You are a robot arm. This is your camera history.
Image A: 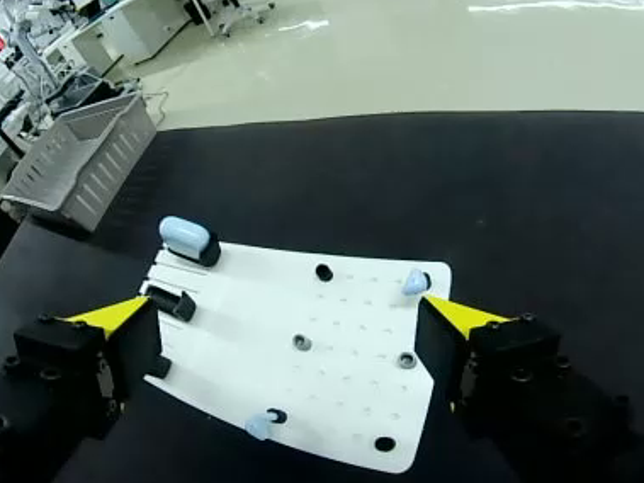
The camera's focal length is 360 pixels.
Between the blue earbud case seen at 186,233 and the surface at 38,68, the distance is 10.0 ft.
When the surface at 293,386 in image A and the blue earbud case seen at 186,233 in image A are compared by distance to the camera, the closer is the surface at 293,386 in image A.
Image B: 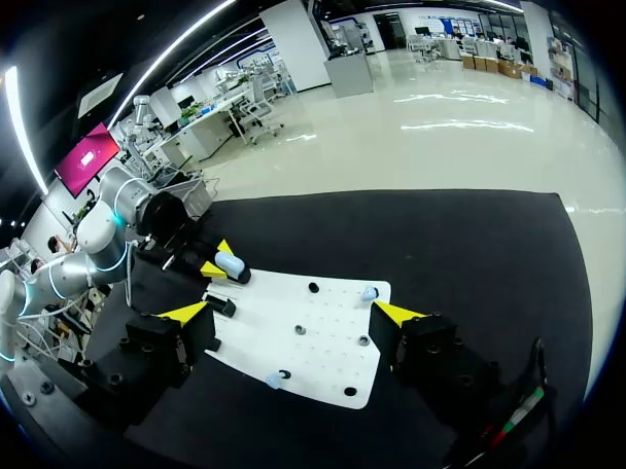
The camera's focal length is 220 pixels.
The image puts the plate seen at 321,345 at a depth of 0.8 ft.
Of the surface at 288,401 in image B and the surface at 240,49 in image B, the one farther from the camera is the surface at 240,49 in image B.
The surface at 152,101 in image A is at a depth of 8.3 ft.
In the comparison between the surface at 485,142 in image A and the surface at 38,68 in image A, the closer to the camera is the surface at 485,142 in image A.
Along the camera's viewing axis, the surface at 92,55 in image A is 10.7 ft out.
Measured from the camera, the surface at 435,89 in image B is 8.4 ft away.
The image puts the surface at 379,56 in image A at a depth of 5.9 ft.
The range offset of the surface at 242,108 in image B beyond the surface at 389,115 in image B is 2.0 ft.
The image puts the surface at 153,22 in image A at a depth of 10.1 ft.
